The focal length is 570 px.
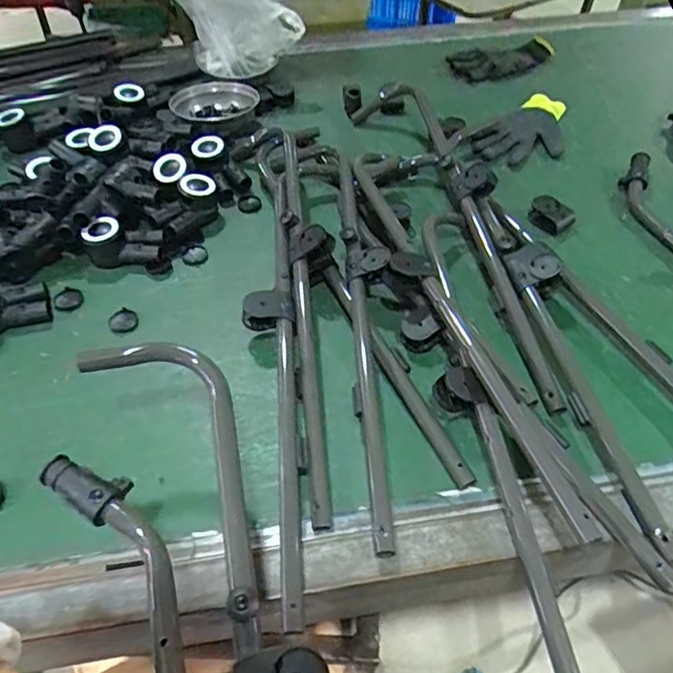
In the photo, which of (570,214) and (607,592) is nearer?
(570,214)

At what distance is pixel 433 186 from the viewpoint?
0.90 m

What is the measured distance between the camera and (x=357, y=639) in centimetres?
61.6

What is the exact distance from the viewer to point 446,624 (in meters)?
1.27

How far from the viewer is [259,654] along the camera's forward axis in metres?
0.37

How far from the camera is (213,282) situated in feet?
2.50

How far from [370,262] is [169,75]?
2.137 feet

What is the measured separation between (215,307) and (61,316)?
0.19 m

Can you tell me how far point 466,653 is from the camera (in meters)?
1.23

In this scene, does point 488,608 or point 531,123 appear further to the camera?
point 488,608

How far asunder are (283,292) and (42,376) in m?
0.30

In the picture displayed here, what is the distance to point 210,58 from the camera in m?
1.05

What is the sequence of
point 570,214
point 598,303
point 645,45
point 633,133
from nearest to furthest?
point 598,303 → point 570,214 → point 633,133 → point 645,45

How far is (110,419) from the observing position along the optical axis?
616 millimetres

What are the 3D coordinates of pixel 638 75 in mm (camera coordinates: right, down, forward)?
(596, -515, 1138)

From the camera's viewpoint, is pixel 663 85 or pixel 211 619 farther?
pixel 663 85

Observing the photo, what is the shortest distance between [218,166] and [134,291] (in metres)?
0.28

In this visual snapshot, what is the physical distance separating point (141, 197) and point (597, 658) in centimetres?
130.7

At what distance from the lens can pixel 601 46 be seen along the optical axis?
121.4cm

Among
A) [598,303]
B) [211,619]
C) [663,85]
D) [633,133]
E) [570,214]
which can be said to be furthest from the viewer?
[663,85]

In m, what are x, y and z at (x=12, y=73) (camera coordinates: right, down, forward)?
(-0.542, -0.440, 0.948)

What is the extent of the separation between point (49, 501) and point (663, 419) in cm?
65.6

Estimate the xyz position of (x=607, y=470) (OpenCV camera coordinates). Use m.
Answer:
(0.273, 0.135, 0.579)
